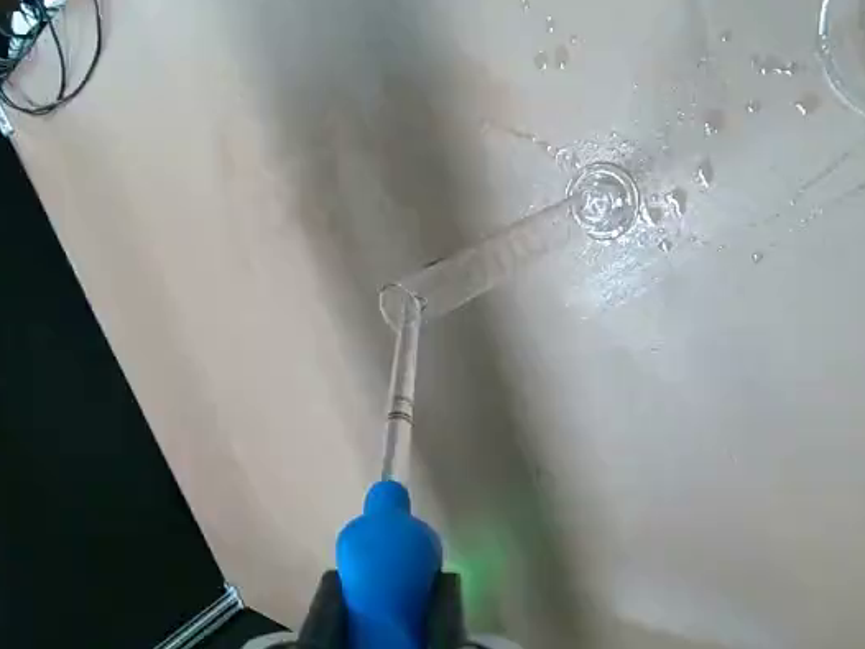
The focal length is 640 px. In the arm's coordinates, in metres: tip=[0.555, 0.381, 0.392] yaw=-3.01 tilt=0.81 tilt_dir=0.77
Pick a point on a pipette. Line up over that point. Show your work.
Pipette: at (390, 541)
Spot straight below the gripper: (808, 211)
Offset right in the picture: about 0.001 m
Offset up in the picture: about 0.024 m, ignoring height (the point only appears below the landing spot because of the viewpoint)
Picture right, in the arm's axes = (cos(yaw), sin(yaw)) = (cos(-3.01), sin(-3.01)) = (-0.991, -0.131)
Picture up, in the arm's axes = (-sin(yaw), cos(yaw)) = (0.131, -0.991)
Move = offset right * picture right + offset up * picture up = 0.001 * (-0.991, -0.131) + 0.024 * (0.131, -0.991) = (0.002, -0.024) m
Goal = tip + move = (0.555, 0.381) + (0.002, -0.024) = (0.557, 0.357) m
Length of the move = sqrt(0.002^2 + (-0.024)^2) = 0.024 m
Lined up before the move (within 0.02 m)? 0.024 >= 0.02, so no
